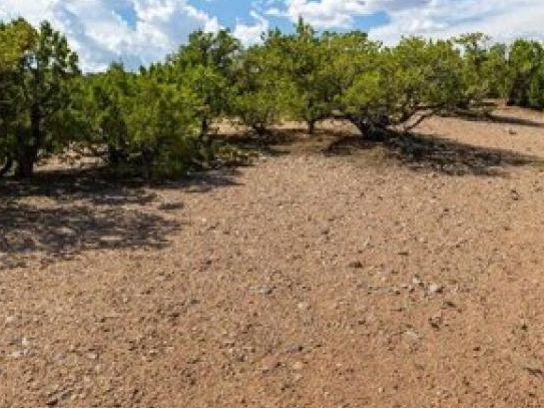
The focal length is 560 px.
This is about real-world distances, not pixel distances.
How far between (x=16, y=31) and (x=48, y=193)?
375 centimetres

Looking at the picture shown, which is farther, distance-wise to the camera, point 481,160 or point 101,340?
point 481,160

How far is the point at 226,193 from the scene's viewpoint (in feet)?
45.4

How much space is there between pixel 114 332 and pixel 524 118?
80.7 ft

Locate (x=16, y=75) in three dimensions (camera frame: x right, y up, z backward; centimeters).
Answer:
(-613, 316, -1520)

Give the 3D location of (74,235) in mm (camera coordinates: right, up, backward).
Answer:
(-3539, -581, -11156)

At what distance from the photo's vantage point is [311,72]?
64.0 feet

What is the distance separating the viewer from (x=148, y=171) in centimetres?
1584

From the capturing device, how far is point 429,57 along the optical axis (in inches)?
669

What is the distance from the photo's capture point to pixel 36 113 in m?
15.8

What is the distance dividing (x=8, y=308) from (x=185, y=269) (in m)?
2.45

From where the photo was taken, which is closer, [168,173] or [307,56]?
[168,173]

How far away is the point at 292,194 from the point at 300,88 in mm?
6644

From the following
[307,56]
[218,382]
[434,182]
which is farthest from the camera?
[307,56]

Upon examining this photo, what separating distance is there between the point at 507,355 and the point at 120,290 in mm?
5529

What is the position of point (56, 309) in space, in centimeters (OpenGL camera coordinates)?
(-281, -142, -814)

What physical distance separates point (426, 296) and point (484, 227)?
143 inches

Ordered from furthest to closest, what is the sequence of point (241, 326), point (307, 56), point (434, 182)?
1. point (307, 56)
2. point (434, 182)
3. point (241, 326)

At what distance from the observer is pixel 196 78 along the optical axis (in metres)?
19.4

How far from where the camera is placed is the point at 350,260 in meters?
9.61

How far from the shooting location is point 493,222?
37.3 ft

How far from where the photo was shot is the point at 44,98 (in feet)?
51.3

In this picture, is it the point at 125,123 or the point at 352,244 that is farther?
the point at 125,123
